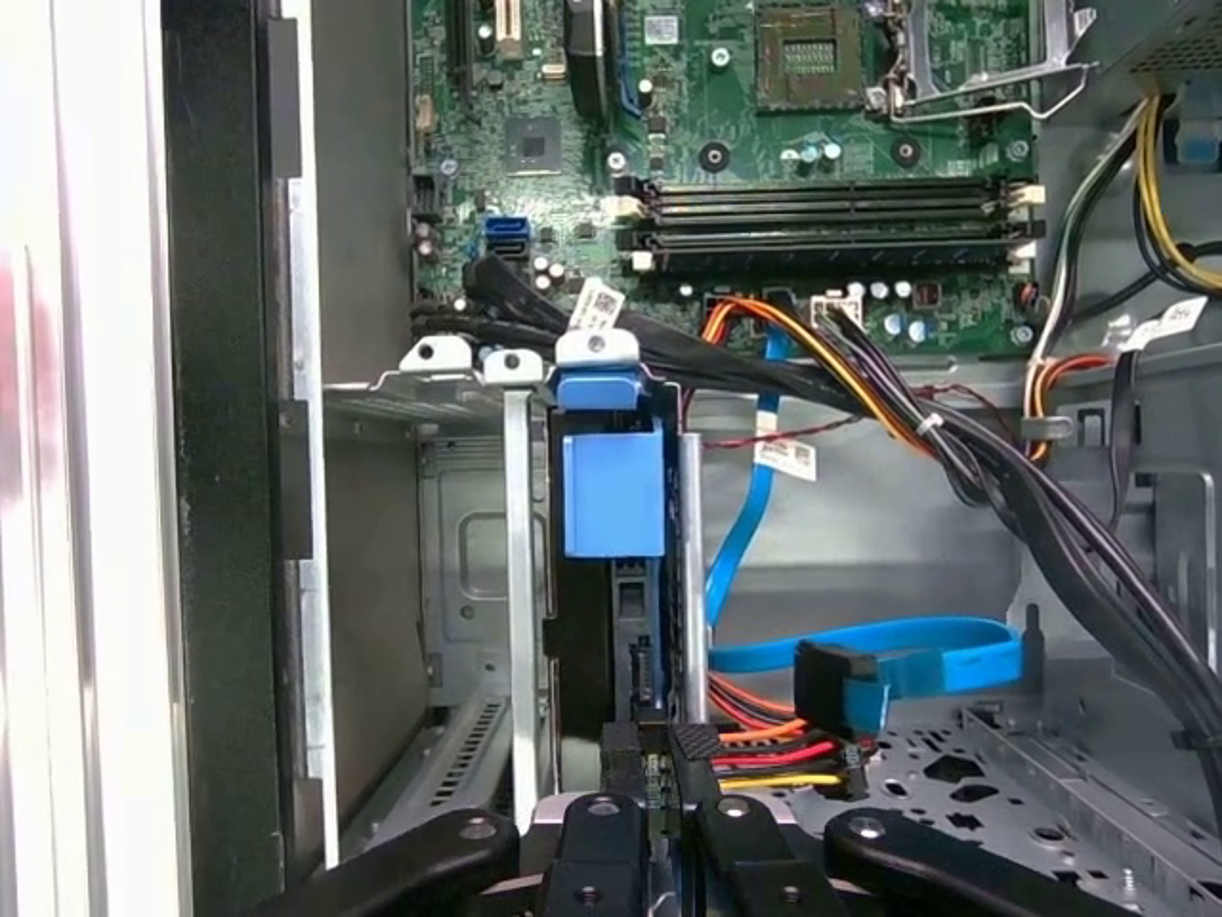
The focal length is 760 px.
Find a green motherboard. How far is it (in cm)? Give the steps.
Location: (739, 94)
Edge pixels: (413, 165), (1033, 181)
Size in the image = √((1033 - 413)² + (181 - 165)²) = 620 px
Physical size ≈ 24.0 cm
Depth = focal length × physical size / size in the image = 760 × 24.0 / 620 = 29.4 cm
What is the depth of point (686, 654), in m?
0.172
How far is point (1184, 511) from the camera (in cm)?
27.0
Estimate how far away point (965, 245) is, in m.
0.273
